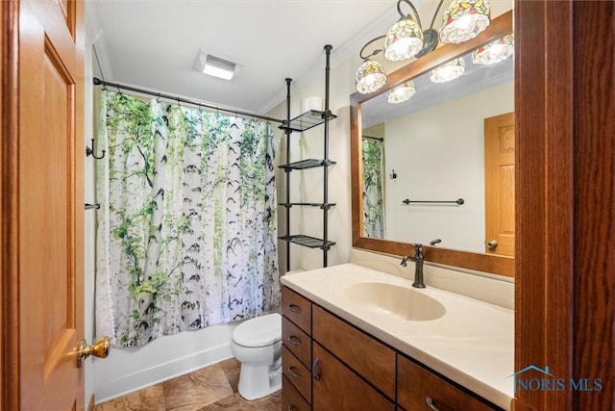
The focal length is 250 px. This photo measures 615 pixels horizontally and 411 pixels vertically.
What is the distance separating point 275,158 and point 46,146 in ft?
6.41

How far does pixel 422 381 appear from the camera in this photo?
2.32 feet

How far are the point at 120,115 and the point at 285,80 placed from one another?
4.16ft

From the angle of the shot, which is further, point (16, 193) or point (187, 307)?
point (187, 307)

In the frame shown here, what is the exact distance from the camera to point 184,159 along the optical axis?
1.92 m

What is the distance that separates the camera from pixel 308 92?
2047 mm

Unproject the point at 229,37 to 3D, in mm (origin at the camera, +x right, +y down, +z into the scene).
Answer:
(-509, -1094, 1624)

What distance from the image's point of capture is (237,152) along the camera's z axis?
2.12m

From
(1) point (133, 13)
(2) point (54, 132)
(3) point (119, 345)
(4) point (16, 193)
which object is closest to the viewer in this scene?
(4) point (16, 193)

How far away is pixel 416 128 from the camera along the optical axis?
4.43 feet

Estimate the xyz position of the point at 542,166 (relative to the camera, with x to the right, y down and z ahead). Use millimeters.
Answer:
(347, -57, 369)

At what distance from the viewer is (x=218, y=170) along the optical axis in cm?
204

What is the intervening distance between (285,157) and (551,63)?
2166 mm

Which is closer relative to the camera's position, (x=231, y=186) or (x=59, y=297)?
(x=59, y=297)

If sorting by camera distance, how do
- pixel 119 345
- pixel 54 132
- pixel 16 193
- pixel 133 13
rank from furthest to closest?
pixel 119 345
pixel 133 13
pixel 54 132
pixel 16 193

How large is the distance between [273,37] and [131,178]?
1340 millimetres

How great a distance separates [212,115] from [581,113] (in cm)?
212

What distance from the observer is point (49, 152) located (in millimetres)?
482

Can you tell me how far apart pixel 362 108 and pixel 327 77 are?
37 cm

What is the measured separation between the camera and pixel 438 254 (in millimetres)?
1205

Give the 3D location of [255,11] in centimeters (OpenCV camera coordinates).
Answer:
(-30, -110, 141)

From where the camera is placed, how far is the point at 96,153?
1580 millimetres
